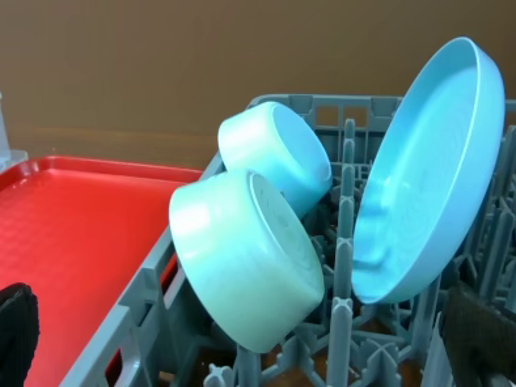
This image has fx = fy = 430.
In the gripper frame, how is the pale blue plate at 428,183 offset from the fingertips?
right by 14.2 cm, then down by 8.5 cm, then forward by 21.0 cm
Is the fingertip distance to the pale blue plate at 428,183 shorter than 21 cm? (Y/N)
N
